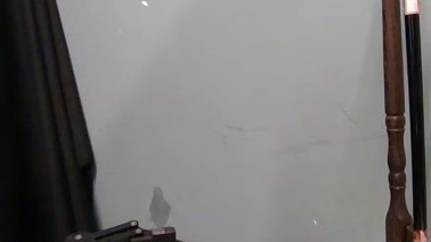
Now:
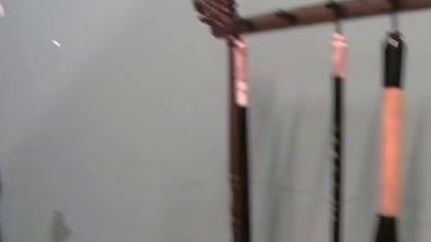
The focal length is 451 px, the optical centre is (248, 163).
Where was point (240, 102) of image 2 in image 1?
[406, 9]
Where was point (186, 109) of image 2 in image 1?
[301, 55]
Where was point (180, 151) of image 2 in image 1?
[296, 106]
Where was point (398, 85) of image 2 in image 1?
out of view
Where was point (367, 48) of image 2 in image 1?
out of view
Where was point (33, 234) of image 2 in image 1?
[133, 213]
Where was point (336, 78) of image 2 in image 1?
out of view
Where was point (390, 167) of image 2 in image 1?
out of view
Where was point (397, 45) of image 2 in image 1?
out of view
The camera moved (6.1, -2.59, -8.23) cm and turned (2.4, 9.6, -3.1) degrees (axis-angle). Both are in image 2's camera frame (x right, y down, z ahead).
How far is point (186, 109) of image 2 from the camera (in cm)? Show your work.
Same point in image 1: (301, 55)
Lens distortion: small
Corrected for the turn = (301, 55) rotated by (-2.4, -9.6, 3.1) degrees = (230, 76)
Shift in x = 230 - 186 = 44 px
Pixels from centre = 230 - 248 = -18 px
Depth = (focal length × move right - pixels from centre × move ahead) / shift = (451 × 6.1 - (-18) × (-8.23)) / 44 = (2751.1 - 148.14) / 44 = 2602.96 / 44 = 59.2 cm
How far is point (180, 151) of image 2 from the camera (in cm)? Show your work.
Same point in image 1: (296, 106)
Lens distortion: small
Corrected for the turn = (296, 106) rotated by (-2.4, -9.6, 3.1) degrees = (223, 126)
Shift in x = 223 - 180 = 43 px
Pixels from centre = 223 - 248 = -25 px
Depth = (focal length × move right - pixels from centre × move ahead) / shift = (451 × 6.1 - (-25) × (-8.23)) / 43 = (2751.1 - 205.75) / 43 = 2545.35 / 43 = 59.2 cm
